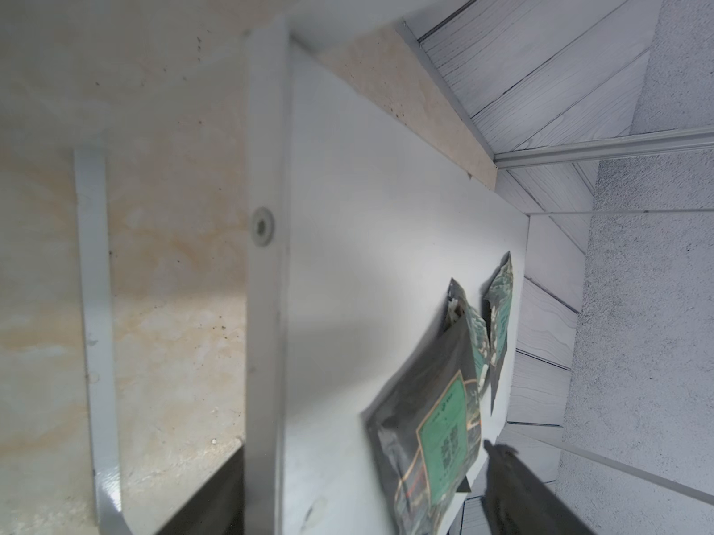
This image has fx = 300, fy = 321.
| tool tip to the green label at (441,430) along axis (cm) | 2.1 |
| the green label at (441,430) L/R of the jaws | right |
